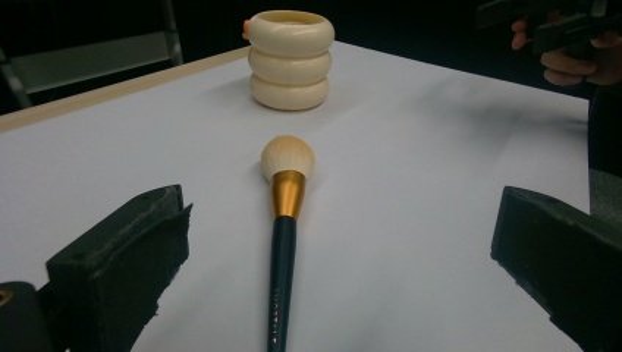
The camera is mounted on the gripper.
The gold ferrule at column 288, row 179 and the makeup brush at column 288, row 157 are 2.2 centimeters apart.
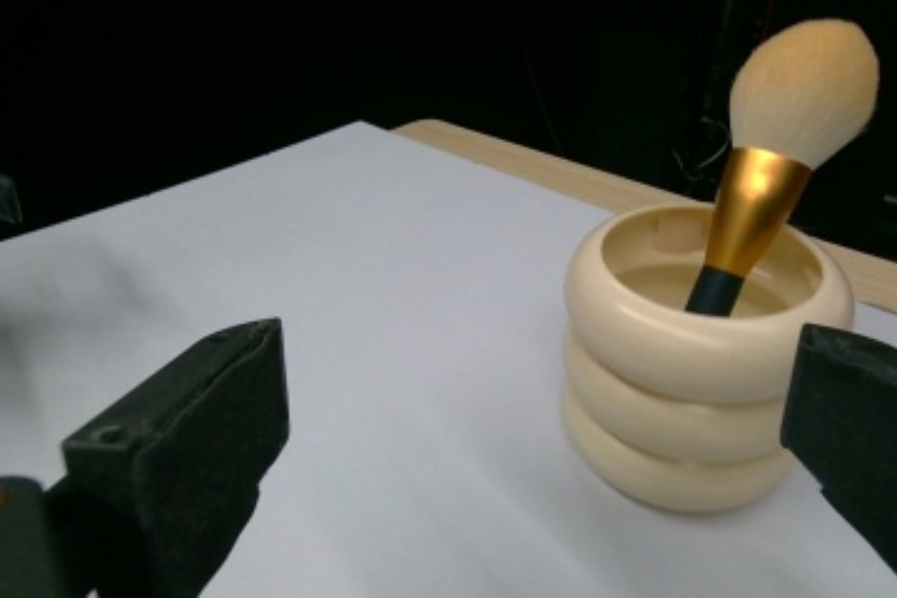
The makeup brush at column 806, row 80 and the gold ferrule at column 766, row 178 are 3.5 centimeters apart.
